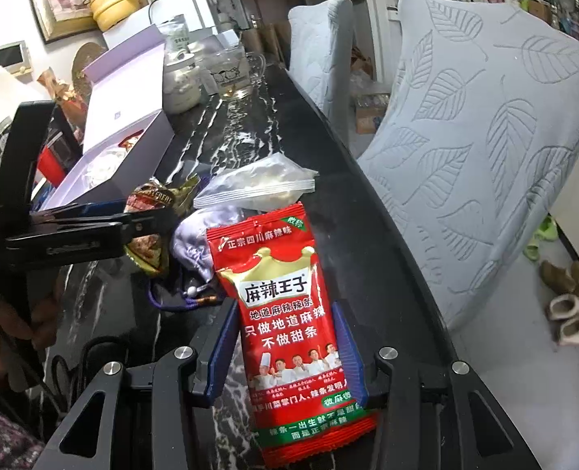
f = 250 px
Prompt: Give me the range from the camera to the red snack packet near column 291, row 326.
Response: about 10.9 centimetres

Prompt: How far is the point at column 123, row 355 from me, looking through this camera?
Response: about 14.7 centimetres

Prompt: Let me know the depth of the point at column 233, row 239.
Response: about 13.6 centimetres

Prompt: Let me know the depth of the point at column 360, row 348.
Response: about 7.8 centimetres

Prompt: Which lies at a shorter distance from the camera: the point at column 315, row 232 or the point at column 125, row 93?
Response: the point at column 315, row 232

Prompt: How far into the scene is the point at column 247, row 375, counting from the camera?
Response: about 9.7 centimetres

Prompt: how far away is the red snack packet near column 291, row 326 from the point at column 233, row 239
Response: about 5.7 centimetres

